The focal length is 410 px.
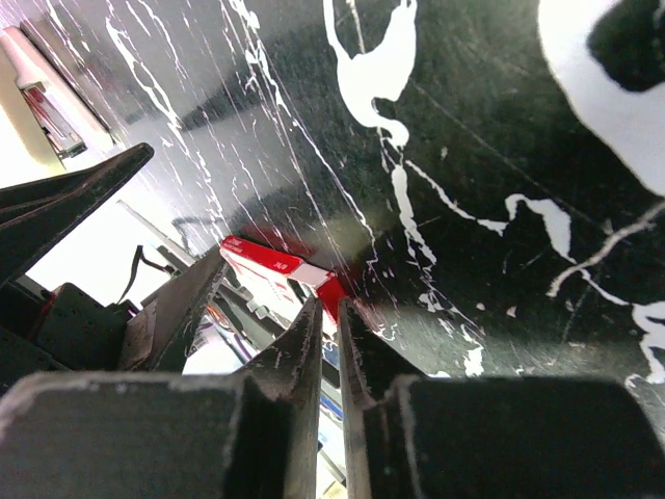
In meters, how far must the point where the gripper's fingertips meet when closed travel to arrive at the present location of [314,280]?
0.012

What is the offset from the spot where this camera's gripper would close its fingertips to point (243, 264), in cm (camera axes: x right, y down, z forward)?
(-4.4, -1.4, 5.1)

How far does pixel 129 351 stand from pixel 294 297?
95 mm

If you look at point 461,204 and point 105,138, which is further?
point 105,138

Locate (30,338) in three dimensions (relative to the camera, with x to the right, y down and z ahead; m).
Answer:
(-0.133, 0.037, 0.175)

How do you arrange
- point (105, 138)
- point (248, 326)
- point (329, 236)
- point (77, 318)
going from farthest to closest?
point (248, 326) → point (105, 138) → point (77, 318) → point (329, 236)

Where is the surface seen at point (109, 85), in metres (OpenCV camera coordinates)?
(-0.118, -0.088, 0.210)

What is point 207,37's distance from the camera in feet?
0.341

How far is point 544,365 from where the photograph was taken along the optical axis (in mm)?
89

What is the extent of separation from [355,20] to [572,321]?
0.065 meters

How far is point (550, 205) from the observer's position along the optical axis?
0.061 m

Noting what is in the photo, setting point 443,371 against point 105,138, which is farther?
point 105,138

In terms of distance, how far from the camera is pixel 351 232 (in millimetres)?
116

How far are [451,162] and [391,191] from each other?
21 mm

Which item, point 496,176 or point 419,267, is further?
point 419,267

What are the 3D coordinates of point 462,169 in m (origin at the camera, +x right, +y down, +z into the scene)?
(0.022, -0.014, 0.069)

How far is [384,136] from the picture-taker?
79 mm

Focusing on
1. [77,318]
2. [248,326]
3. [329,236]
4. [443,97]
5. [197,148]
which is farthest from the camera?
[248,326]

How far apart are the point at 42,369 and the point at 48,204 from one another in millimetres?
68

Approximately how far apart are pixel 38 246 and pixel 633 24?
179 millimetres

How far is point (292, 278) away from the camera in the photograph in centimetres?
15.8

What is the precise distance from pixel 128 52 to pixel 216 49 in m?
0.076

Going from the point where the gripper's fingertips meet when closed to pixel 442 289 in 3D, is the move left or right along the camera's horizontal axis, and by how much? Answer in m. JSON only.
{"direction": "right", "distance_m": 0.028}

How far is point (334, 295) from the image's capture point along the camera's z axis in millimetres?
151

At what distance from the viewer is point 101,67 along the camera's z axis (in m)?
0.197

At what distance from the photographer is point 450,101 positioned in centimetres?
6.2

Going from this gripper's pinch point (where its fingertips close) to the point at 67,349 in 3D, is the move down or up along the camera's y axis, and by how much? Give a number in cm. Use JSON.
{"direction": "down", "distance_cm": 2.4}
